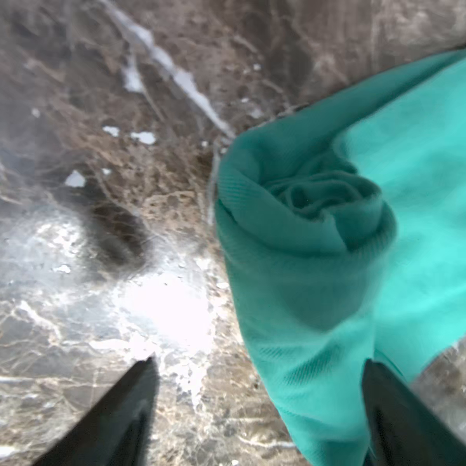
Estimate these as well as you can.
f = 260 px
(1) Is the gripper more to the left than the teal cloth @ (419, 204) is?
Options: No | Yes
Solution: Yes
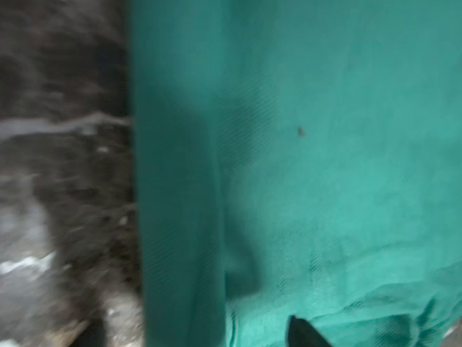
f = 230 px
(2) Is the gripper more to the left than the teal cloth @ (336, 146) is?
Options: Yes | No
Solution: Yes
